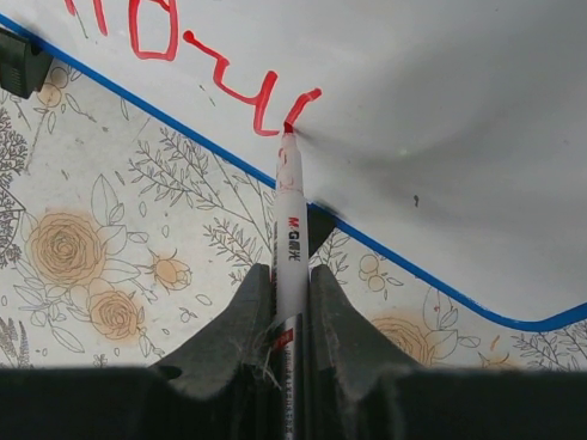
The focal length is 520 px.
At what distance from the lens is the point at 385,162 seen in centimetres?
17.2

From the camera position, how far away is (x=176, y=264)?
261 mm

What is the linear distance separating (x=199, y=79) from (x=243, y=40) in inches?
1.29

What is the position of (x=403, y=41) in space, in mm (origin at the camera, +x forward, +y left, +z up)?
(132, -28, 46)

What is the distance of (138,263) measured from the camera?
10.35 inches

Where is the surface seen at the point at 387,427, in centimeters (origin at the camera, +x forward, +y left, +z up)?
(3.1, -0.6, -1.3)

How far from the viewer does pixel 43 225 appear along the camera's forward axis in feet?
0.86

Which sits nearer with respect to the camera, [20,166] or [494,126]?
[494,126]

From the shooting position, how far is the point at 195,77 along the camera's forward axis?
18.8 centimetres

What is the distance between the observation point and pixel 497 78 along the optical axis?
0.13 meters

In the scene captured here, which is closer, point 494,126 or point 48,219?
point 494,126

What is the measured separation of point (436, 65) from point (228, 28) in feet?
0.22

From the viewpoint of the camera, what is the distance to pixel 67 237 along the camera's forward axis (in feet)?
0.86

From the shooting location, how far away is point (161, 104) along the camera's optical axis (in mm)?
213

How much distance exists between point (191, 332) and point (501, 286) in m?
0.15

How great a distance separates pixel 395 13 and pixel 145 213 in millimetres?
170

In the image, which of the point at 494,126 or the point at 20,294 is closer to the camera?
the point at 494,126

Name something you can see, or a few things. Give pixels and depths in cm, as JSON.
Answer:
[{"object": "red marker", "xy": [289, 218], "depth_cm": 14.0}]
